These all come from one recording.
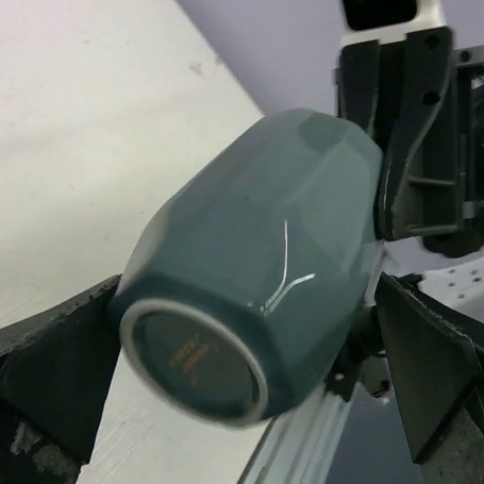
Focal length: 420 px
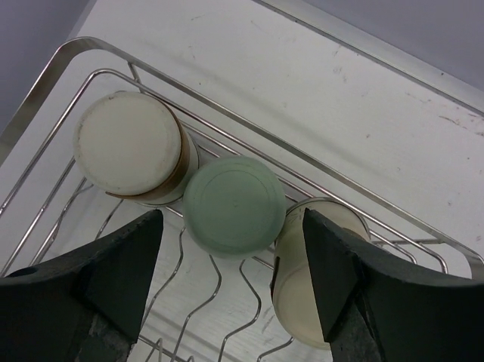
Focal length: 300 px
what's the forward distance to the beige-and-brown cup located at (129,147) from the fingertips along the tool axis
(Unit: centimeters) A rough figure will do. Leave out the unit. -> 5
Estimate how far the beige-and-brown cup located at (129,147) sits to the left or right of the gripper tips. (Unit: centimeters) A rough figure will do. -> left 6
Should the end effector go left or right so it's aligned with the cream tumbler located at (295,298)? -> right
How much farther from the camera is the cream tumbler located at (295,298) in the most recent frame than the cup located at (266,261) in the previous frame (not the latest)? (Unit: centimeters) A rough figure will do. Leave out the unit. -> 6
